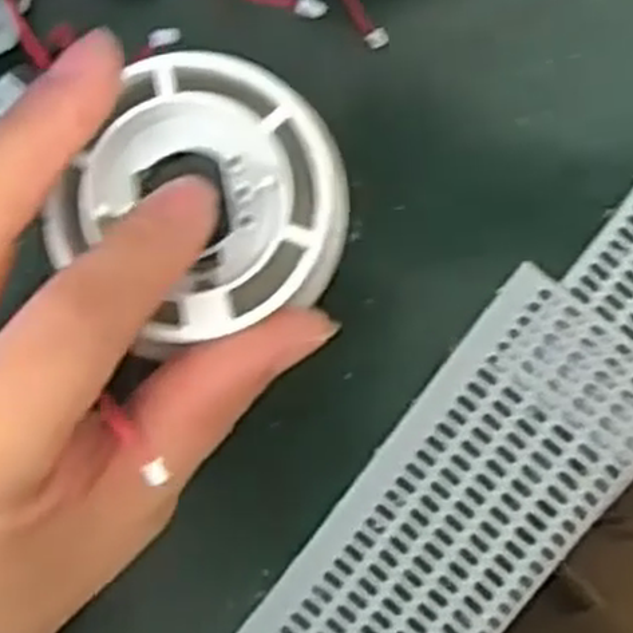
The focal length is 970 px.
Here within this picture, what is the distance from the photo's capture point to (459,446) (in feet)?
0.88

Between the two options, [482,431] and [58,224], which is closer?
[58,224]

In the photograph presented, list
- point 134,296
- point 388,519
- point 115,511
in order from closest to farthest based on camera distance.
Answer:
point 134,296, point 115,511, point 388,519

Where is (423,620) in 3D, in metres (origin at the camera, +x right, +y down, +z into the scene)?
(0.027, 0.078, 0.266)

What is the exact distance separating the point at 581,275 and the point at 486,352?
0.107 feet

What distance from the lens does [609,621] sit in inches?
13.31

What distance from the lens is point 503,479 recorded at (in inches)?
10.50

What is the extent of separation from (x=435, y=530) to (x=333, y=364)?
94mm

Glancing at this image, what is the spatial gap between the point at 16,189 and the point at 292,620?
0.493 ft

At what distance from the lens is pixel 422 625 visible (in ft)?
0.87

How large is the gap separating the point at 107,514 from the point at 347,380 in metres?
0.18

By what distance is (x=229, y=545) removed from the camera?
1.130 ft

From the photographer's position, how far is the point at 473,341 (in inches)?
10.53

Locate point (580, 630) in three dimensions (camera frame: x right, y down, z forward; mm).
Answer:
(83, 100, 337)

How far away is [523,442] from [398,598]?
0.172 ft

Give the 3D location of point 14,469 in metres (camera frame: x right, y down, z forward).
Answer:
(-0.049, 0.024, 0.154)

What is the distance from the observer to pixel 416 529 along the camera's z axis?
10.49 inches

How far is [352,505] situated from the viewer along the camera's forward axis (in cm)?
26.6

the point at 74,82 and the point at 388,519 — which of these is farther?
the point at 388,519

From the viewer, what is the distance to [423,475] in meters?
0.27

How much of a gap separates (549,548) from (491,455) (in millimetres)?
26

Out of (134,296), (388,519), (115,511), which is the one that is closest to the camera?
(134,296)
